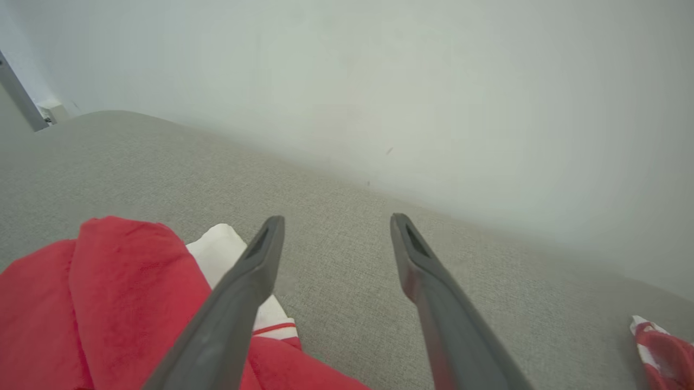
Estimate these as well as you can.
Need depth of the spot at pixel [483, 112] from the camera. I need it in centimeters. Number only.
38.6
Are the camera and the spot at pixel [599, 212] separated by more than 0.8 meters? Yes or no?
No.
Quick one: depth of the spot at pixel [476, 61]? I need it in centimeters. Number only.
35.4
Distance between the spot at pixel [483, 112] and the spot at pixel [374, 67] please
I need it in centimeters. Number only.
17.8
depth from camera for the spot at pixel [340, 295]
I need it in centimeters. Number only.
24.1
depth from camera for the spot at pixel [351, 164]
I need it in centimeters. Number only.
52.1
